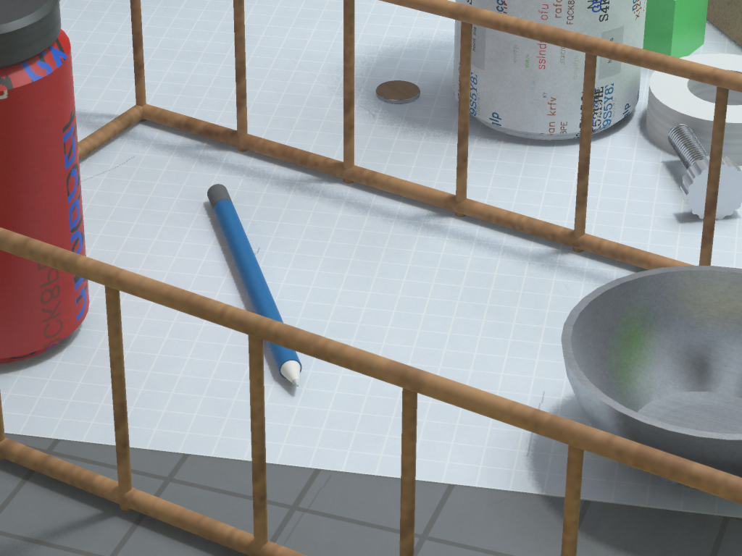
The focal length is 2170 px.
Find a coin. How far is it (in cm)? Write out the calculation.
Pixel: (398, 92)
Opposite edges: (375, 92), (419, 92)
Size in pixels = 419 − 375 = 44 px
True size ≈ 1.8 cm
Distance = focal length × true size / size in pixels = 2170 × 1.8 / 44 = 88.8 cm
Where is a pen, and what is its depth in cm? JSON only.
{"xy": [251, 276], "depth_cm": 76.6}
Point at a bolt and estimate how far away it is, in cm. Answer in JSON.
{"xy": [698, 174], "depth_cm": 80.6}
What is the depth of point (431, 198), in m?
0.820
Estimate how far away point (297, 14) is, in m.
0.973
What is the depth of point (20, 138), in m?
0.686
